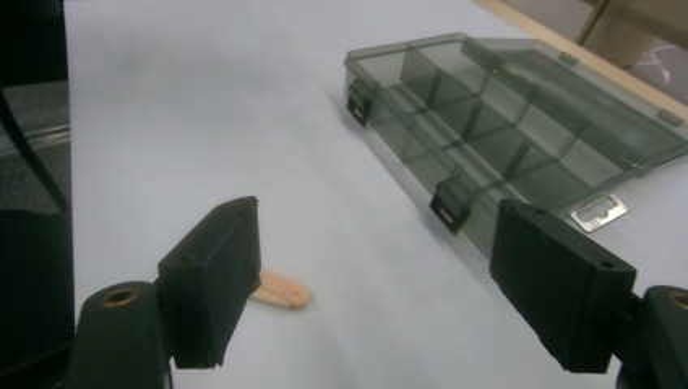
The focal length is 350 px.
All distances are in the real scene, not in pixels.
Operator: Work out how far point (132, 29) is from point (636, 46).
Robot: 203.7 cm
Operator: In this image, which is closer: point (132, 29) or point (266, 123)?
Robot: point (266, 123)
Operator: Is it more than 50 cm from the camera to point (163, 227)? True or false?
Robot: false
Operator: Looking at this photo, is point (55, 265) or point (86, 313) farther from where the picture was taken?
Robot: point (55, 265)
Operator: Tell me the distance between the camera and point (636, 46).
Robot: 158.8 cm
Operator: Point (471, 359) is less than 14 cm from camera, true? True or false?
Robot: false
